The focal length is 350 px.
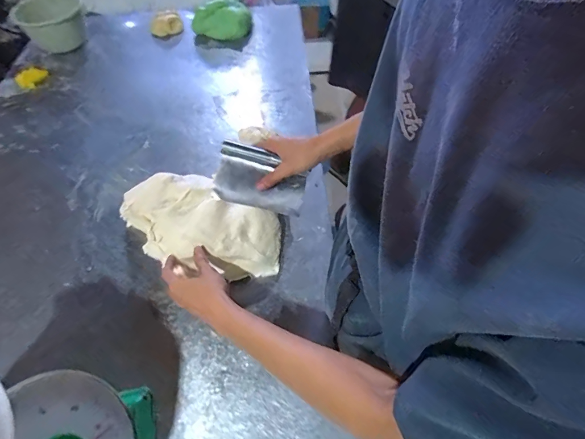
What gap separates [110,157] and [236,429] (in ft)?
2.11

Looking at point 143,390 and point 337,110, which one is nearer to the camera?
point 143,390

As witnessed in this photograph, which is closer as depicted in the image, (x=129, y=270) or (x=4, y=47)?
(x=129, y=270)

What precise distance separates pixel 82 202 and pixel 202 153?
276 millimetres

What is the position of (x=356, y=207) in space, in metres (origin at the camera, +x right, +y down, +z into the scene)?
(0.067, -0.013, 0.367)

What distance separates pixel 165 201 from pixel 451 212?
51.6cm

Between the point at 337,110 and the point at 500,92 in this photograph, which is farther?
the point at 337,110

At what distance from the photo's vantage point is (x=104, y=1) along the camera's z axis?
112.5cm

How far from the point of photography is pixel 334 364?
38.5 centimetres

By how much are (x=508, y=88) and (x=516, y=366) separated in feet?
0.41

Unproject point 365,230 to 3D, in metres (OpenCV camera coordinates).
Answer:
(0.073, 0.011, 0.353)

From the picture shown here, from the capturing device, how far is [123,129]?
0.84 m

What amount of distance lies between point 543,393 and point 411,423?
14.2 centimetres

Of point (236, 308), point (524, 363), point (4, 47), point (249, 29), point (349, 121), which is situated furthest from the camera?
point (4, 47)

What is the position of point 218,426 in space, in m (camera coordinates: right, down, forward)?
(-0.109, 0.300, 0.498)

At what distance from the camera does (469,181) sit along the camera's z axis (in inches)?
7.29

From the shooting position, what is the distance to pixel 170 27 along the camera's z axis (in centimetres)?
111.0

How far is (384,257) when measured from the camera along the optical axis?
1.054 feet

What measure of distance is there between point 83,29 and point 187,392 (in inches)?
44.25

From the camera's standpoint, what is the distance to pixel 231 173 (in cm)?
56.5

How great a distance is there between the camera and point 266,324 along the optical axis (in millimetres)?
443

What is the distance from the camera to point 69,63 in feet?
3.34

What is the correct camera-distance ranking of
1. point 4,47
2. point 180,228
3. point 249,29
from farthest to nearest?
point 4,47
point 249,29
point 180,228
